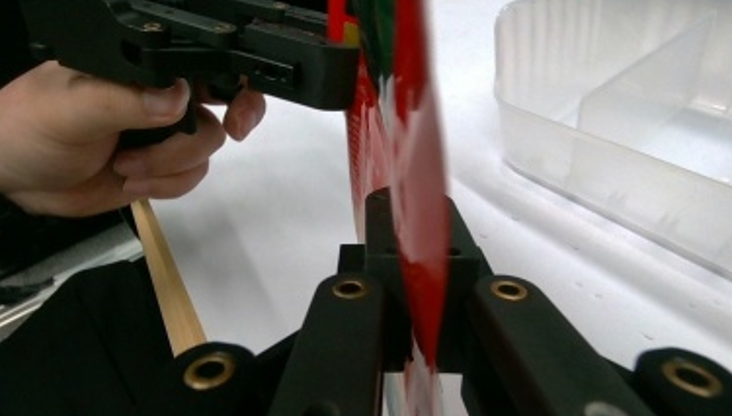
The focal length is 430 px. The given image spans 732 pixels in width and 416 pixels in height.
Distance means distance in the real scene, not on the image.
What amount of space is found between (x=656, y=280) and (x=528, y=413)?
18.5 centimetres

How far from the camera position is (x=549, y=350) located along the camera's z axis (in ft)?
0.181

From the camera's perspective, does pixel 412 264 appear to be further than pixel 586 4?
No

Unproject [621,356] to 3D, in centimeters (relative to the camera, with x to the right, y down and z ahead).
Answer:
(10.6, 6.1, 17.4)

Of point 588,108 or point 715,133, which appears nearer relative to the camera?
point 588,108

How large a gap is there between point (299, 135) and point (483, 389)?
0.306 meters

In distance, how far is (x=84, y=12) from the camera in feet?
0.439

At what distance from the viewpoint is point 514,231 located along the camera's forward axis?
0.764 feet

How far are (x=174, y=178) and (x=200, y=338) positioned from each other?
0.089 m

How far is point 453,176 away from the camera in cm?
27.7

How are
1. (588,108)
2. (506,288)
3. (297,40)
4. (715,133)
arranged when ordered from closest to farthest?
(506,288), (297,40), (588,108), (715,133)

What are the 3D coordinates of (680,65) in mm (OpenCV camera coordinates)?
(185, -84, 246)

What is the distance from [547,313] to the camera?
64 millimetres

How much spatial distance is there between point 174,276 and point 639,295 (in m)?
0.264

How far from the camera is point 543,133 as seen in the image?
0.225 m

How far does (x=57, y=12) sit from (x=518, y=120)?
8.28 inches

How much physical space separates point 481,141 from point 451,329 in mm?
238

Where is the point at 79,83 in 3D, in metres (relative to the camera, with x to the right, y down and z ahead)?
(-0.107, -0.047, 0.158)

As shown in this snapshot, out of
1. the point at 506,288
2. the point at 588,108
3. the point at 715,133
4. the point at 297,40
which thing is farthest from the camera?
the point at 715,133

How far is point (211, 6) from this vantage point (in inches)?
7.03

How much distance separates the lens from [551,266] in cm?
21.2

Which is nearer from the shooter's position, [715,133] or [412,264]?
[412,264]

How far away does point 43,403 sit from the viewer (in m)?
0.281
